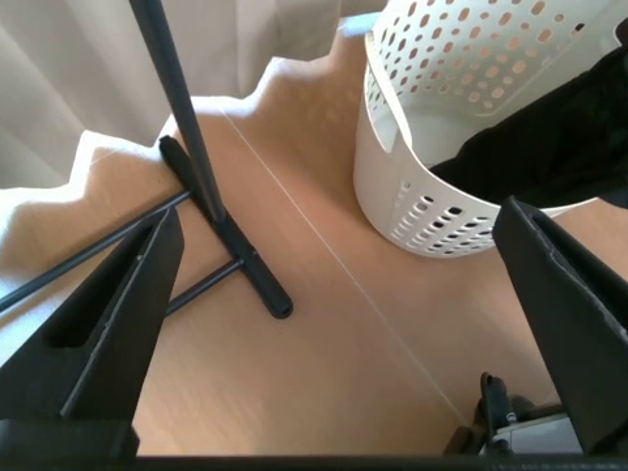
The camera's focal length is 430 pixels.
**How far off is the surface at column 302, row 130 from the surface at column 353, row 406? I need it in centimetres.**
roughly 51.6 centimeters

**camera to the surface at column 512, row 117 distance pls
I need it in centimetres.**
roughly 72.7 centimeters

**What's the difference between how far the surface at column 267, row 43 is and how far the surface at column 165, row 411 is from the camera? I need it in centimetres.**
roughly 10.2 centimeters

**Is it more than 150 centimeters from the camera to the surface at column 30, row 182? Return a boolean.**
false

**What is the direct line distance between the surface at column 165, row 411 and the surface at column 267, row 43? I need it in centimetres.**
roughly 64.7 centimeters

